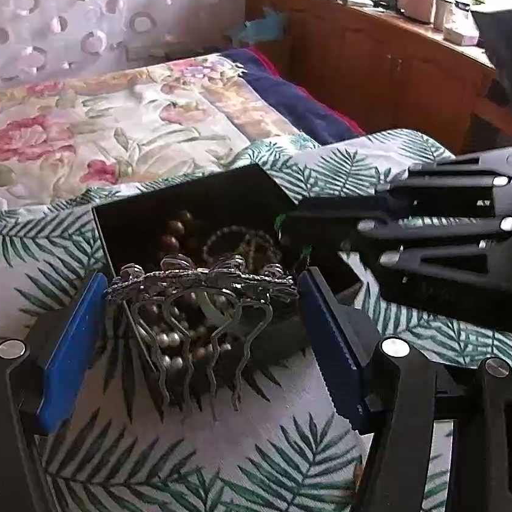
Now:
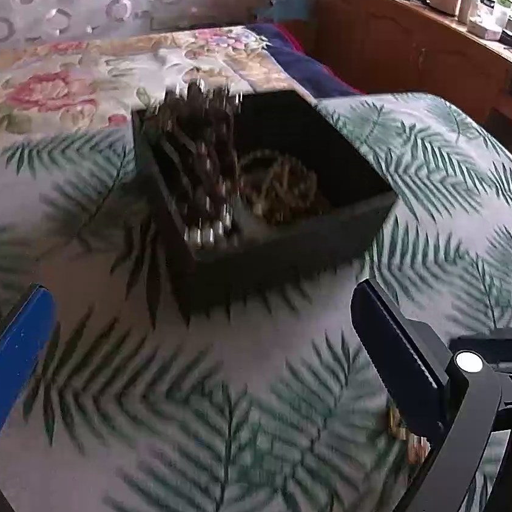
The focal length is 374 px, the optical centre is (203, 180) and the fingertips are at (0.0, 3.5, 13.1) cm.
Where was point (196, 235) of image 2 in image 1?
[160, 337]
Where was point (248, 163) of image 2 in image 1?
[216, 240]
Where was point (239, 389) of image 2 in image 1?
[213, 472]
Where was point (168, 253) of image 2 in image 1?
[139, 350]
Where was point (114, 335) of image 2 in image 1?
[96, 427]
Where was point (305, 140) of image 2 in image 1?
[268, 217]
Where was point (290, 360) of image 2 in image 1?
[260, 444]
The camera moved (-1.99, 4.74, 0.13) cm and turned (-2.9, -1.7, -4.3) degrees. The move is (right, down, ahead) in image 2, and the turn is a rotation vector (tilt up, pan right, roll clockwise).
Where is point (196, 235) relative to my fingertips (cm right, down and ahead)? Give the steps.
Match in image 1: (160, 337)
Lens distortion: too large to triangulate
Estimated depth ≈ 20.9 cm
Right of the camera = (x - centre x) · depth / focal length = (196 - 203) · 20.9 / 374 = -0.4 cm
Down from the camera = (y - centre y) · depth / focal length = (235 - 180) · 20.9 / 374 = 3.1 cm
From the fingertips = (right, down, depth) - fingertips = (-0.4, 3.1, 20.9) - (0.0, 3.5, 13.1) = (-0.4, -0.4, 7.8) cm
If I closed now, would that point be between the fingertips? no
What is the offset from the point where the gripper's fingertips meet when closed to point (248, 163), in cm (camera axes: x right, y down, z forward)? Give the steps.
Match in image 1: (216, 240)
Lens distortion: small
Without the rotation = (216, 240) rotated by (2.9, 1.7, 4.3) degrees = (223, 222)
Parallax in y = 222 - 163 = 59 px
Pixels from centre = 222 - 180 = 42 px
Depth = (focal length · move down - pixels from centre · move ahead) / parallax = (374 · 4.74 - 42 · 0.13) / 59 = (1772.76 - 5.46) / 59 = 1767.3 / 59 = 30.0 cm
Right of the camera = (x - centre x) · depth / focal length = (248 - 203) · 30.0 / 374 = 3.6 cm
Down from the camera = (y - centre y) · depth / focal length = (163 - 180) · 30.0 / 374 = -1.4 cm
From the fingertips = (right, down, depth) - fingertips = (3.6, -1.4, 30.0) - (0.0, 3.5, 13.1) = (3.6, -4.9, 16.9) cm
If I closed now, would that point be between the fingertips? no
